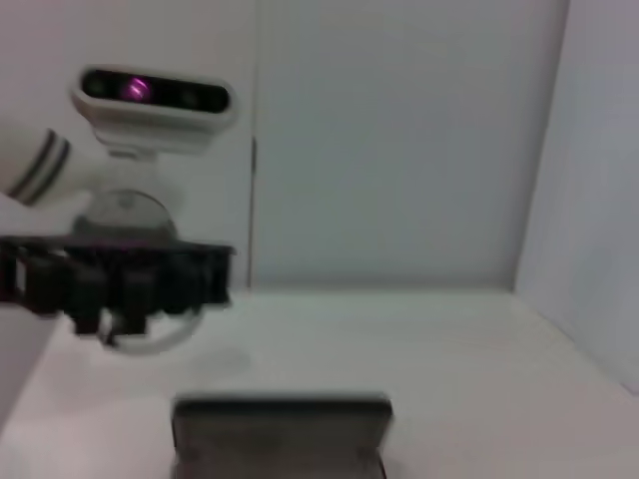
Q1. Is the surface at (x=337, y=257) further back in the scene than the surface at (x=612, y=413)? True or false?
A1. true

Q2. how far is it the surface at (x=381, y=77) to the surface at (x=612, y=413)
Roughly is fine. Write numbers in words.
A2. forty-eight centimetres

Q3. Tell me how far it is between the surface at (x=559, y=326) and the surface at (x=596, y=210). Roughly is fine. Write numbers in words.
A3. seventeen centimetres

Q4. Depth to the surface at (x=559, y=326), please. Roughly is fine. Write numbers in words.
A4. eighty-two centimetres

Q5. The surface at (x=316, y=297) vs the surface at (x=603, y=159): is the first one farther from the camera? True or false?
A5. true

